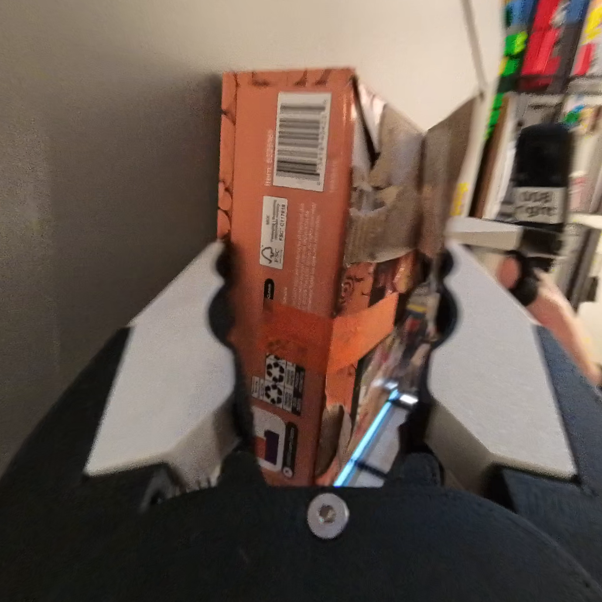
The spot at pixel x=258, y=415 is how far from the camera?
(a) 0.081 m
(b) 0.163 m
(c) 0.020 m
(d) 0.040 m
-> (b)
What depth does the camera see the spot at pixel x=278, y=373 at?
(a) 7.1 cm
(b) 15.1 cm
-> (b)
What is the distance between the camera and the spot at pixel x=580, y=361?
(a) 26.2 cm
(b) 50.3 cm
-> (a)
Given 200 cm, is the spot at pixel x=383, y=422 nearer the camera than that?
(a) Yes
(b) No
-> (b)
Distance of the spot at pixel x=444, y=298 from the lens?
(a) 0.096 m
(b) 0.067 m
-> (a)
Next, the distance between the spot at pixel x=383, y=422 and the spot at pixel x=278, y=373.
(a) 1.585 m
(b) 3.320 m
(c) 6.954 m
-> (b)
